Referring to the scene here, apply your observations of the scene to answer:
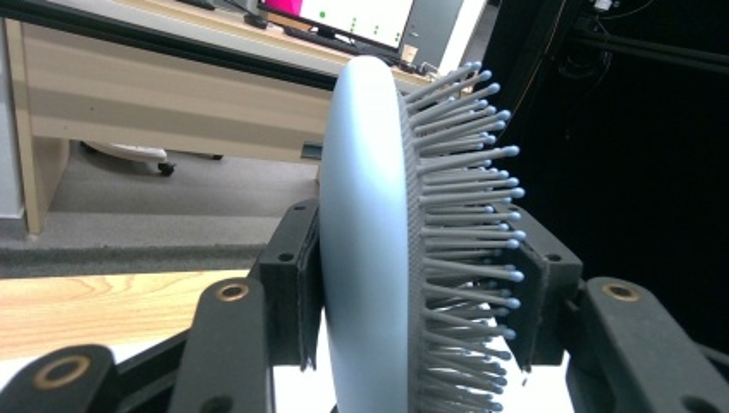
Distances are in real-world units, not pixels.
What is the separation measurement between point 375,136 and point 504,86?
1.338 metres

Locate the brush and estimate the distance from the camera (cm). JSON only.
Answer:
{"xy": [370, 241], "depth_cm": 7.1}

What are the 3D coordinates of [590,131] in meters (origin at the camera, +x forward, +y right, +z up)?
(1.234, 0.749, 0.249)

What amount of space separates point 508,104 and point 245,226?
1.102 metres

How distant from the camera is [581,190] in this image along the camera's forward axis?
125.3 centimetres

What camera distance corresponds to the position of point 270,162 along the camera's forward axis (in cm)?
217.8

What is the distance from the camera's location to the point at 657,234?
3.416 feet

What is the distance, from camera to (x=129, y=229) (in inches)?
51.28

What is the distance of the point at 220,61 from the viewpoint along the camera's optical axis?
2.742ft

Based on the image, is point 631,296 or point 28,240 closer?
point 631,296

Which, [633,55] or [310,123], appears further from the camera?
[310,123]

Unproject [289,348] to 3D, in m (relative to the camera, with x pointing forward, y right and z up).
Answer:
(0.079, -0.016, -0.030)

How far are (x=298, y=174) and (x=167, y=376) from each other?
2.124 m

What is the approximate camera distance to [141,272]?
3.785 ft

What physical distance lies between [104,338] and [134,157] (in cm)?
160.2

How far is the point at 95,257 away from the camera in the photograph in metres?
1.144

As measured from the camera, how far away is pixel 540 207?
1.393m

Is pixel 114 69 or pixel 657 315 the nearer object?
pixel 657 315
